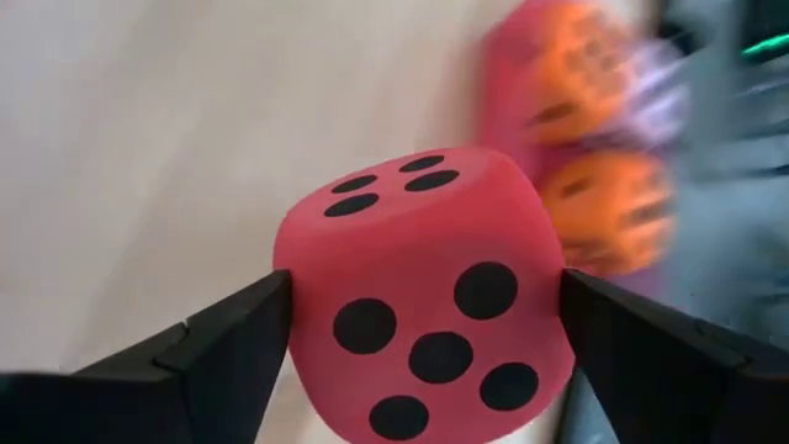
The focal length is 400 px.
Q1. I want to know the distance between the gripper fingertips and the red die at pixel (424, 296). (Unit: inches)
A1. 0.4 inches

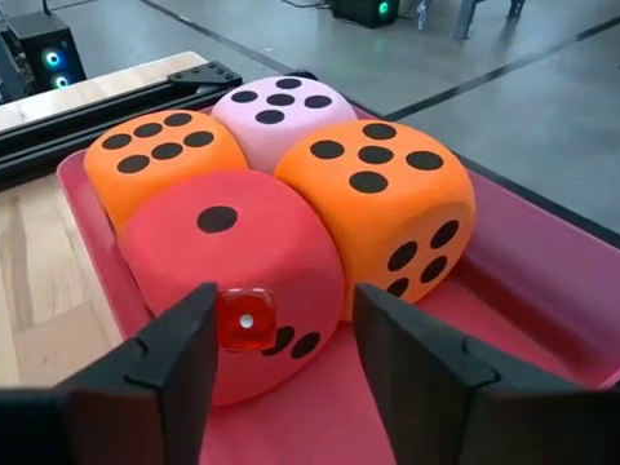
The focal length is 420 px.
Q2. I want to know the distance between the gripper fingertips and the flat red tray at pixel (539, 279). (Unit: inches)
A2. 6.5 inches

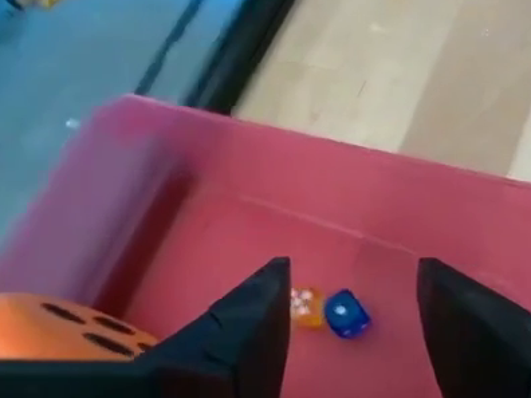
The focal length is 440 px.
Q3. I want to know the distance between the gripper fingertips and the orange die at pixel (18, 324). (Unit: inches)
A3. 3.4 inches

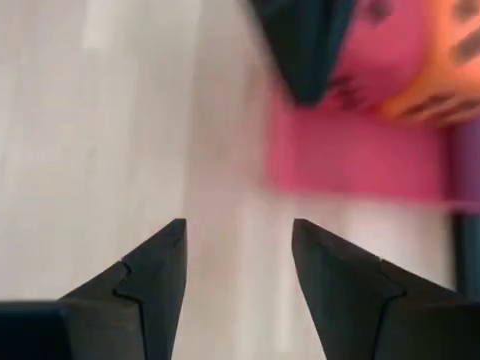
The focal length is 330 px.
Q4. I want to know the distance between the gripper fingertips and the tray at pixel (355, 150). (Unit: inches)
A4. 8.6 inches

